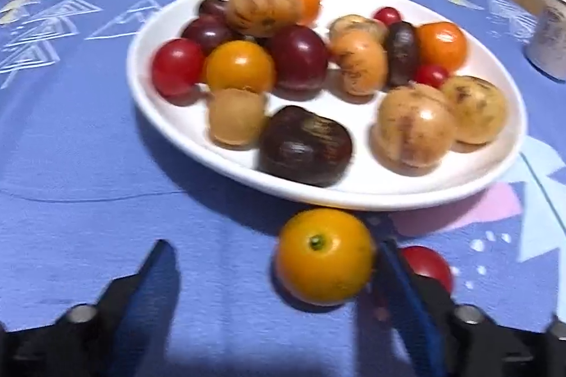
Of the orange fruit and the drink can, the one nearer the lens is the orange fruit.
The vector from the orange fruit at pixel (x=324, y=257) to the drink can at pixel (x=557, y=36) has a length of 36.2cm.
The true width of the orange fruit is 3.5cm.
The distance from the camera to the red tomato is 11.7cm.
